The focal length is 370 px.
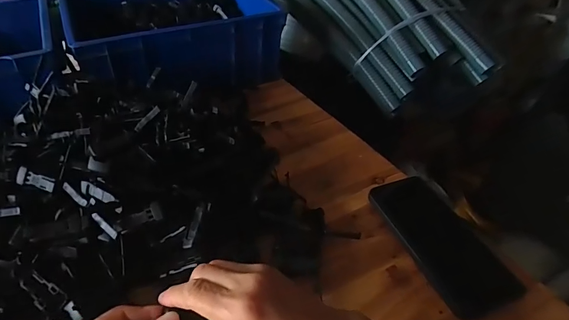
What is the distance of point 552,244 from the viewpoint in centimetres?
109.4

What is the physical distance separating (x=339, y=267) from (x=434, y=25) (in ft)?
1.788

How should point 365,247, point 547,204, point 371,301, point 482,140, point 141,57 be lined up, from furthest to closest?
1. point 482,140
2. point 547,204
3. point 141,57
4. point 365,247
5. point 371,301

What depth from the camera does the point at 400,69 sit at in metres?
0.705

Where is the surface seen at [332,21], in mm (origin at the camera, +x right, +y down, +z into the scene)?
(95, -277, 747)

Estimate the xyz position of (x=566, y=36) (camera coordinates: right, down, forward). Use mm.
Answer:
(867, -383, 1215)

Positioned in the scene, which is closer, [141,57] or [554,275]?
[141,57]

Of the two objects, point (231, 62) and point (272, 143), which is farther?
point (231, 62)

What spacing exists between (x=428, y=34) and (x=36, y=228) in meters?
0.689

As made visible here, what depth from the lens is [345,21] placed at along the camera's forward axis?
2.400 feet

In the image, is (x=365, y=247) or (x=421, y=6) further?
(x=421, y=6)

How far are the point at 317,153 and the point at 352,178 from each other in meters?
0.061

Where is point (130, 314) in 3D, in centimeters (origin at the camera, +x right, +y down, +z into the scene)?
(-10.8, 10.9, 25.4)

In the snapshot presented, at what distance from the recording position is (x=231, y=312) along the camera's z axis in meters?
0.237

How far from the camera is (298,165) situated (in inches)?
19.73

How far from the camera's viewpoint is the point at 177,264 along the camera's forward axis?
0.355 metres

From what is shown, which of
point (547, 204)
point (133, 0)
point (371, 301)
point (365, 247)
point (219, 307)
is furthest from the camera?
point (547, 204)

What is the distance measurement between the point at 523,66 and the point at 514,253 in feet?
1.831

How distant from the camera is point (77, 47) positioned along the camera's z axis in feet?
1.573

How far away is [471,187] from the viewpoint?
121.3 centimetres

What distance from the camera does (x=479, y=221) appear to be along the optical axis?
1.215 m

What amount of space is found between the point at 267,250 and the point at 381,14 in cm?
54.0

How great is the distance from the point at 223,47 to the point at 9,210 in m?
0.381
